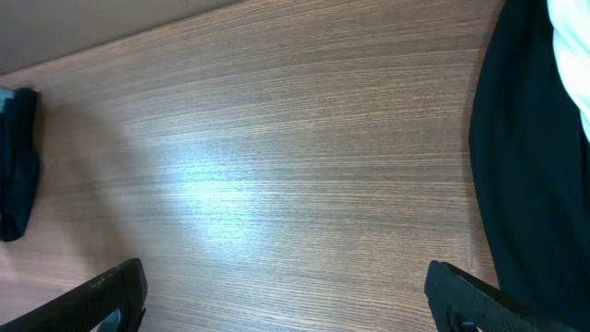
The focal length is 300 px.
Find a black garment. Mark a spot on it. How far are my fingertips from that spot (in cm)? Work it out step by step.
Where the fingertips would meet: pixel (291, 275), depth ≈ 9.5 cm
Black garment: pixel (19, 165), depth ≈ 48.0 cm
Ahead = object depth − fingertip depth = 48.0 − 9.5 = 38.5 cm
Right of the fingertips ≈ -44.1 cm
Down from the fingertips ≈ -3.4 cm
Total distance = √(ahead² + right² + down²) = √(38.5² + (-44.1)² + (-3.4)²) = 58.6 cm
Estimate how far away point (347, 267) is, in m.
0.290
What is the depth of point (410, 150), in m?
0.283
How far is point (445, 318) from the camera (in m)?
0.085
